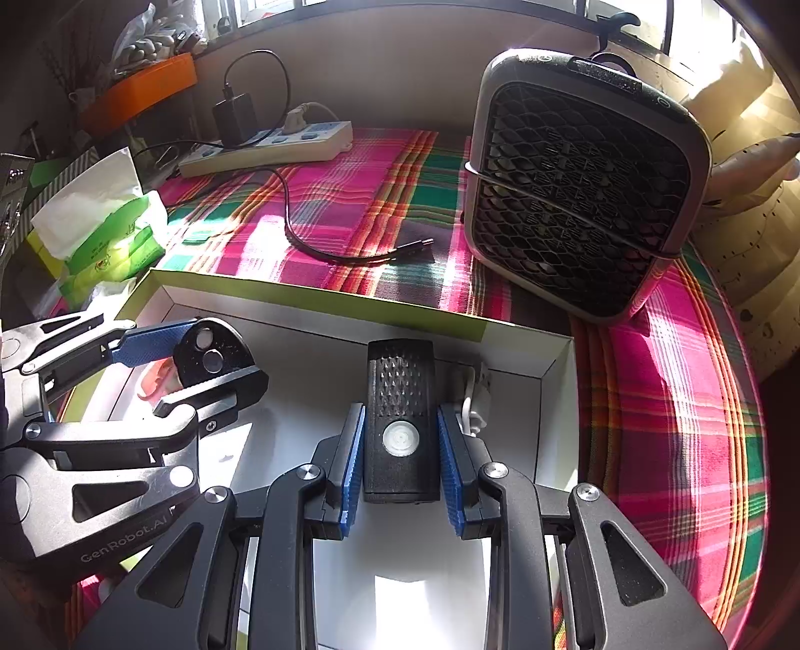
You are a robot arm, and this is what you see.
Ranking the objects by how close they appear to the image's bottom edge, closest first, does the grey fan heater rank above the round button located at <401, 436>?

no

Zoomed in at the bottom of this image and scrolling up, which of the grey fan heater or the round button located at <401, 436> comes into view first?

the round button

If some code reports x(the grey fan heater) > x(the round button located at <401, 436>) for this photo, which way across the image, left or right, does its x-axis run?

right

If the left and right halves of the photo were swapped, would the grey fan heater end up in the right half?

no

